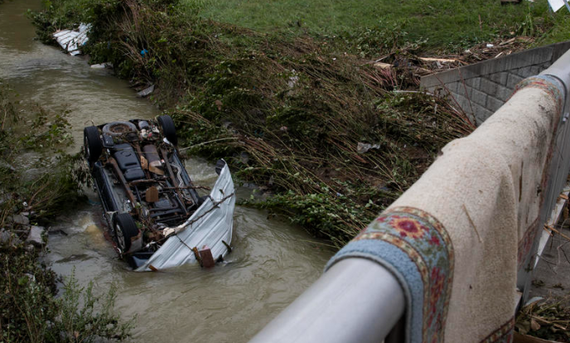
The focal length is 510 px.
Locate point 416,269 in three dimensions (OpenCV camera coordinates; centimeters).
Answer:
(27, 20, 105)

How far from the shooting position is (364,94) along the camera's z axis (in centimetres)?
901

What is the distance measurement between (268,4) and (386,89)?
807 centimetres

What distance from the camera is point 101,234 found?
7.30m

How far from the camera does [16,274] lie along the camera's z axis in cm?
510

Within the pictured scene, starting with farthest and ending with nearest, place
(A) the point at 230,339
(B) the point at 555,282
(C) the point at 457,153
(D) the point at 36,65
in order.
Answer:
(D) the point at 36,65, (A) the point at 230,339, (B) the point at 555,282, (C) the point at 457,153

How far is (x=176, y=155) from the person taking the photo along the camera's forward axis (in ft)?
24.9

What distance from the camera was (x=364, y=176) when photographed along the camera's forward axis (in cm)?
771

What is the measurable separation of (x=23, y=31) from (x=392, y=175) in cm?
1633

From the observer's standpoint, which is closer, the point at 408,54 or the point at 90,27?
the point at 408,54

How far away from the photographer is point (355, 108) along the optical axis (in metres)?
8.37

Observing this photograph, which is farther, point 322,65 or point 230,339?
point 322,65

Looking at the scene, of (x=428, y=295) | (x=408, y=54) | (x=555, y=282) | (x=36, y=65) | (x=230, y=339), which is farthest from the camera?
(x=36, y=65)

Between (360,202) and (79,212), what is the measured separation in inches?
170

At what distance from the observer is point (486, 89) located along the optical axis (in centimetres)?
807

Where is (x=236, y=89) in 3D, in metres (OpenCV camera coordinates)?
(-0.93, -1.56, 9.65)

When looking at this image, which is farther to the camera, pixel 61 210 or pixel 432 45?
pixel 432 45

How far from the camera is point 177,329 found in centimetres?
545

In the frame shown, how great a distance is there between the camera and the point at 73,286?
5.61m

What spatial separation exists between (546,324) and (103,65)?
46.3 feet

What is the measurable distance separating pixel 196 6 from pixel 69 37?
4256mm

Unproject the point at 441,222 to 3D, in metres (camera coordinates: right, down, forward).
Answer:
(0.37, 0.12, 1.21)

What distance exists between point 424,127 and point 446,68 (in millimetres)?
2944
